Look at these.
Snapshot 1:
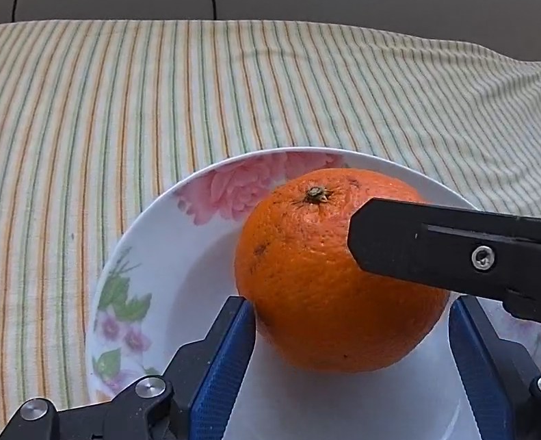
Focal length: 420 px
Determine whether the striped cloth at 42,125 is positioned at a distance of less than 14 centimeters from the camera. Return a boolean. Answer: False
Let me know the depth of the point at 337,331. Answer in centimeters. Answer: 10.9 centimeters
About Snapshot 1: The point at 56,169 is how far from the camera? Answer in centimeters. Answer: 19.1 centimeters
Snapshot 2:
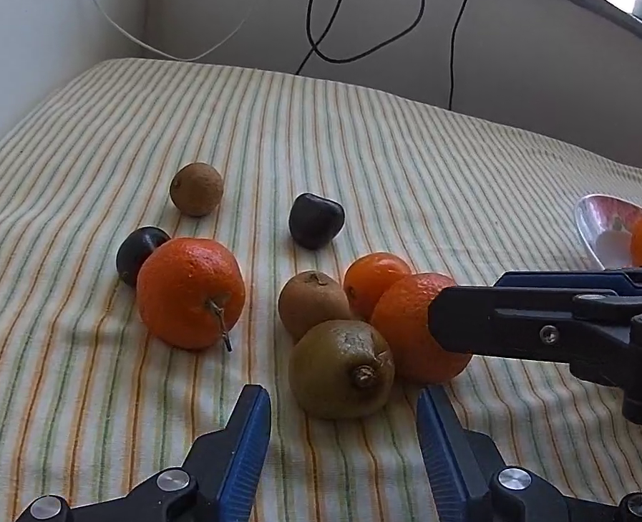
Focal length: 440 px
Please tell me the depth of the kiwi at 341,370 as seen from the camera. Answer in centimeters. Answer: 12.1 centimeters
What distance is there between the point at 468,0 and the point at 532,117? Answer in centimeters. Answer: 19.1 centimeters
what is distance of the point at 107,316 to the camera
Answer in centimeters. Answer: 14.8 centimeters
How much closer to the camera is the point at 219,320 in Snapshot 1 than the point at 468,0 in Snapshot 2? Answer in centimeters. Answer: 32.6 centimeters
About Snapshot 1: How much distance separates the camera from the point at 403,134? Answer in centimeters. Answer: 24.9 centimeters
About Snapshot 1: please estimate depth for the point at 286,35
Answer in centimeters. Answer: 29.3 centimeters
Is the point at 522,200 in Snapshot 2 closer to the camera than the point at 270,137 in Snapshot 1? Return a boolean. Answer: False
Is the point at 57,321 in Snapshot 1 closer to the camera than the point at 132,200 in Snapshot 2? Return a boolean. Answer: True
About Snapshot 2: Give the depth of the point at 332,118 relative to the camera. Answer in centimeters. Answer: 31.6 centimeters
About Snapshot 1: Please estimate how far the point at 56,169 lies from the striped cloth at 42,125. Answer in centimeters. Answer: 3.6 centimeters
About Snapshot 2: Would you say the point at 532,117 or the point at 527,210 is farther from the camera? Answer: The point at 532,117
